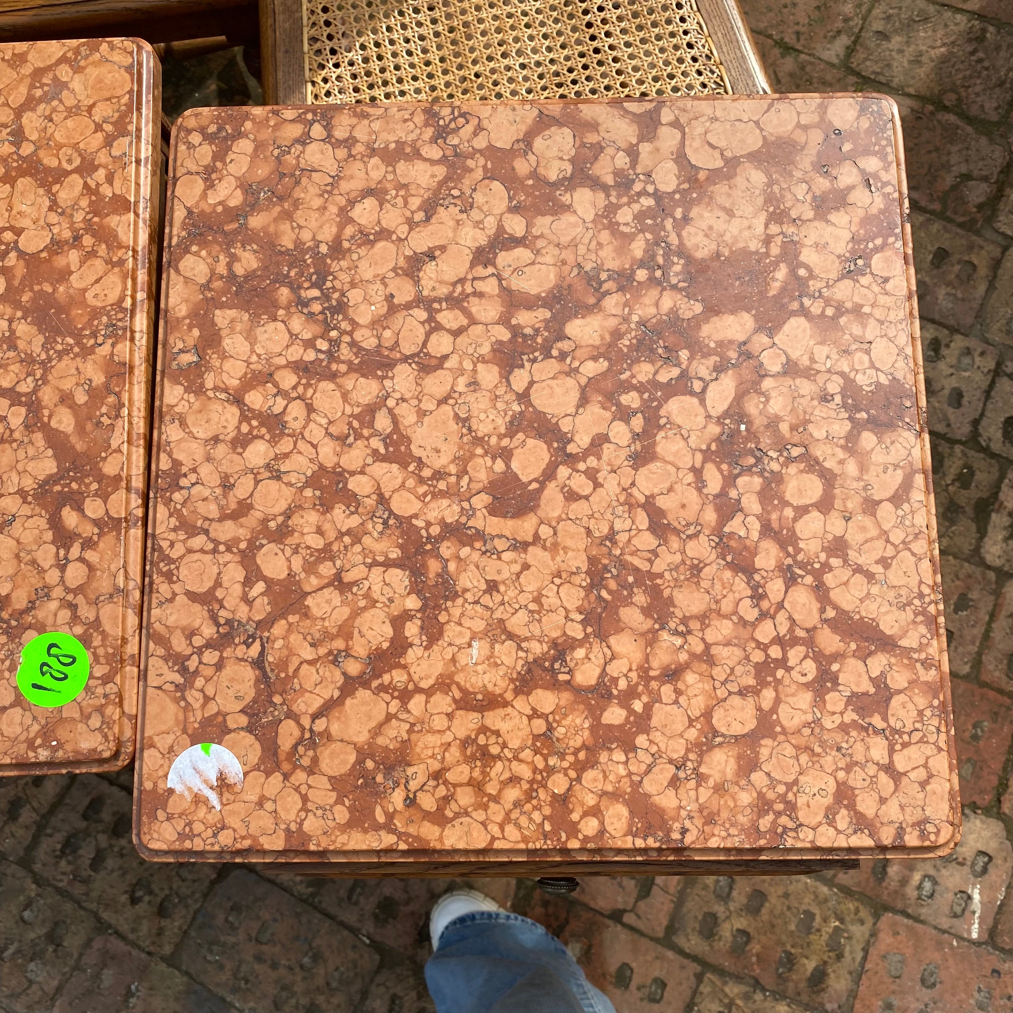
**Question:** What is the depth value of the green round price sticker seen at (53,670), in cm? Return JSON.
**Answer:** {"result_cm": 57.2}

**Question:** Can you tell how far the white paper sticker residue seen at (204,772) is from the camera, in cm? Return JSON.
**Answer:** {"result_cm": 56.7}

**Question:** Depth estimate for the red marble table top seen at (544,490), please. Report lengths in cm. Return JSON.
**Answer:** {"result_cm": 59.4}

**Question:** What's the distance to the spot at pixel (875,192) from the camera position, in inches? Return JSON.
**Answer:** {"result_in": 24.2}

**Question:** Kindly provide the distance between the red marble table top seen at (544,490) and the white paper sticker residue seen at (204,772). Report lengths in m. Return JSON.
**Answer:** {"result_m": 0.219}

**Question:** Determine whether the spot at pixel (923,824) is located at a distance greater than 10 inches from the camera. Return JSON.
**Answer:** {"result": true}

